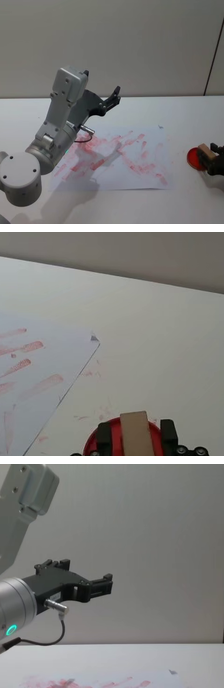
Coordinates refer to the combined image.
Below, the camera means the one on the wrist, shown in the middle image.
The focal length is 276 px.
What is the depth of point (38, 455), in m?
0.215
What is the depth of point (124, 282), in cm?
39.5
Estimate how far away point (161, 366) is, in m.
0.284
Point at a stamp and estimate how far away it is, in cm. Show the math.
Location: (138, 452)
Edge pixels: (124, 451), (153, 448)
Apparent span = √((153 − 124)² + (451 − 448)²) = 29 px
Physical span ≈ 1.6 cm
Depth = focal length × physical span / apparent span = 276 × 1.6 / 29 = 15.2 cm
